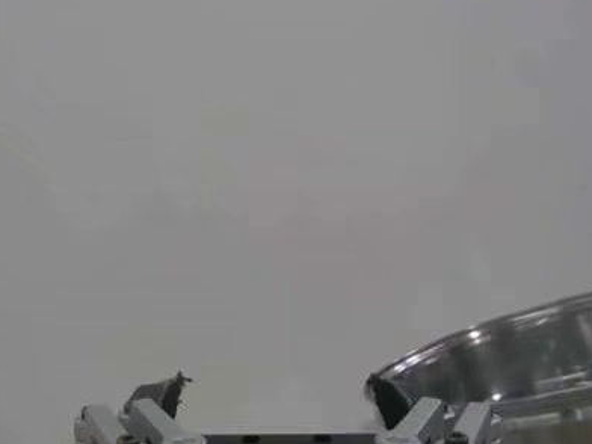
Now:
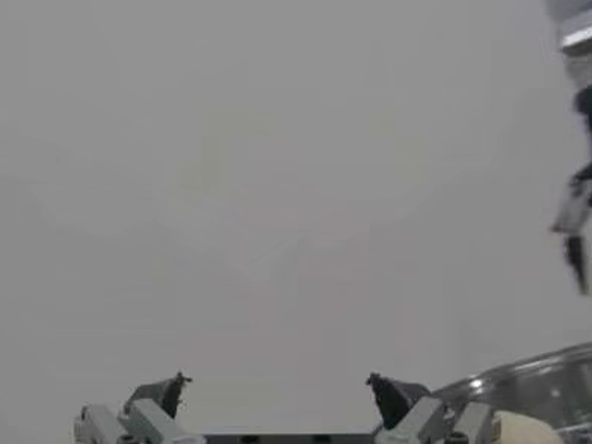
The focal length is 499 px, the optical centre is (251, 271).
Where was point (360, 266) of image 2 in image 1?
[360, 223]
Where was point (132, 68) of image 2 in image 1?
[129, 21]
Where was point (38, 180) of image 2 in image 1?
[37, 136]
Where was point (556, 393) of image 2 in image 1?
[553, 343]
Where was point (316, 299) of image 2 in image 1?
[316, 256]
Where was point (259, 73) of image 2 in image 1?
[258, 26]
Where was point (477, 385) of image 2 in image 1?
[476, 336]
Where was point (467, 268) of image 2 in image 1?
[467, 225]
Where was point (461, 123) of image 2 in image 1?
[464, 78]
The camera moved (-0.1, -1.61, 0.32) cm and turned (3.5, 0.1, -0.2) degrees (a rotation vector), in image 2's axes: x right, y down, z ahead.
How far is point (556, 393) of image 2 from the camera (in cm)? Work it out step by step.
Same point in image 1: (553, 343)
Lens distortion: small
With the camera's turn undone = (553, 343) rotated by (-3.5, -0.1, 0.2) degrees = (555, 375)
Parallax in y = 375 - 393 = -18 px
Pixels from centre = 375 - 271 = 104 px
Depth = (focal length * move down - pixels from centre * move ahead) / parallax = (499 * (-1.61) - 104 * 0.32) / (-18) = (-803.39 - 33.28) / (-18) = -836.67 / (-18) = 46.5 cm
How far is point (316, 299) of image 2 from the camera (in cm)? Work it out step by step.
Same point in image 1: (316, 256)
Lens distortion: small
With the camera's turn undone = (316, 256) rotated by (-3.5, -0.1, 0.2) degrees = (315, 287)
Parallax in y = 287 - 299 = -12 px
Pixels from centre = 287 - 271 = 16 px
Depth = (focal length * move down - pixels from centre * move ahead) / parallax = (499 * (-1.61) - 16 * 0.32) / (-12) = (-803.39 - 5.12) / (-12) = -808.51 / (-12) = 67.4 cm
